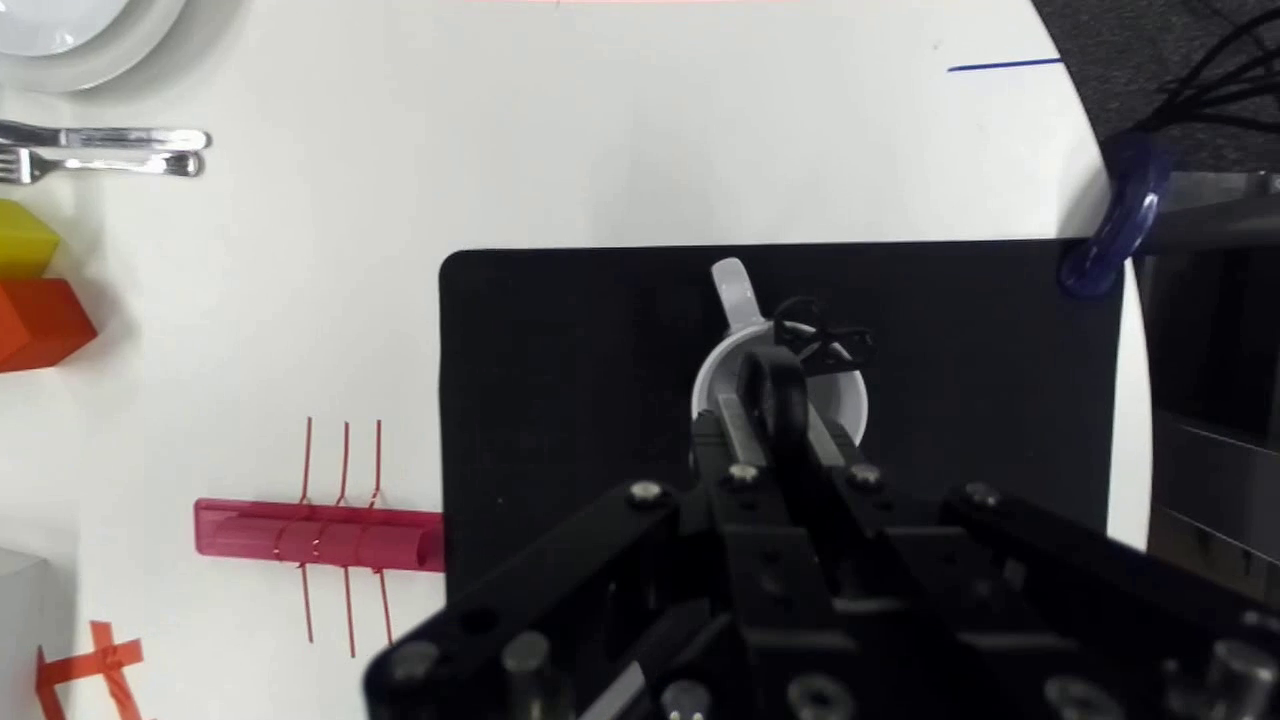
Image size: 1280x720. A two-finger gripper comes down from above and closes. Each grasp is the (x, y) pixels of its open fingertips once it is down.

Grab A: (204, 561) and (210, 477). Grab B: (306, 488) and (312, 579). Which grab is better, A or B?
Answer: B

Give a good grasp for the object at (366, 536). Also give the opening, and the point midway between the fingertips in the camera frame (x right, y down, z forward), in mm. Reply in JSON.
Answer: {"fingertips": [[312, 501], [314, 568]], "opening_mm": 49, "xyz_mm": [-227, 127, 492]}

